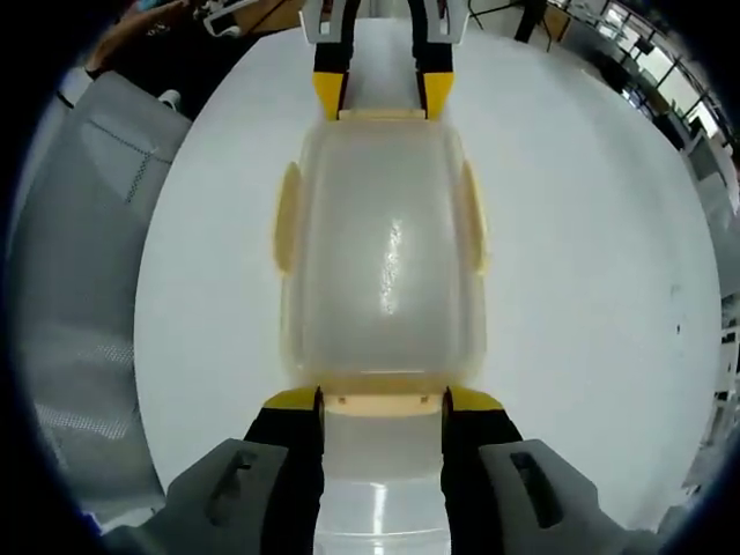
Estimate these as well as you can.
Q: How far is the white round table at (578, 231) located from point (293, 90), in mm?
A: About 279 millimeters apart.
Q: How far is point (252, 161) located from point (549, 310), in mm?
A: About 236 millimeters apart.
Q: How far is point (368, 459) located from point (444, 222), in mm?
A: About 147 millimeters apart.
